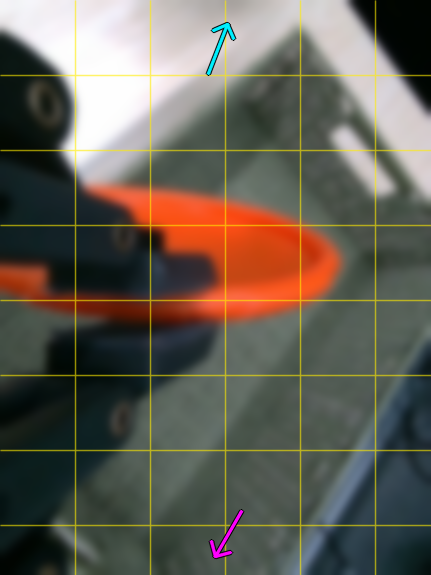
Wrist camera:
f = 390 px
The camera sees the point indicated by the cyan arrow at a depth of 415 millimetres.
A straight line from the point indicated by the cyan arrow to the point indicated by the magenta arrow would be 512 millimetres long.
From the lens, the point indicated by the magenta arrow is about 318 millimetres away.
